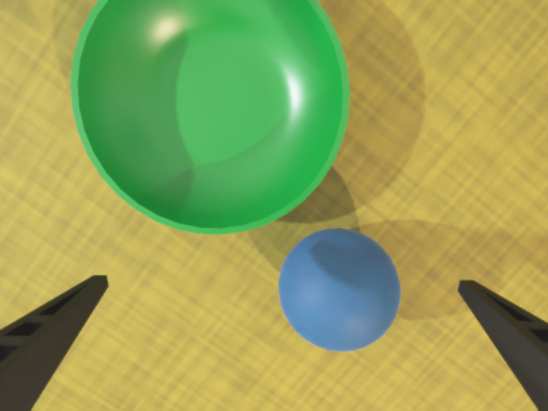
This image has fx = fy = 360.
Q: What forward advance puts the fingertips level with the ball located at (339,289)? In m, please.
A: 0.028 meters
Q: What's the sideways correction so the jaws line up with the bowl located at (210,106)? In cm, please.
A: 3.5 centimeters left
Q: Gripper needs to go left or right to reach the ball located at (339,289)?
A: Right
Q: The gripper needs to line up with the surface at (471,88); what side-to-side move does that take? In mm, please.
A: 98 millimeters right
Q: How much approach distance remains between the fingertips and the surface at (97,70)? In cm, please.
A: 7.5 centimeters
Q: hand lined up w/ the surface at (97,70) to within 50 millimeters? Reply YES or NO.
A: NO
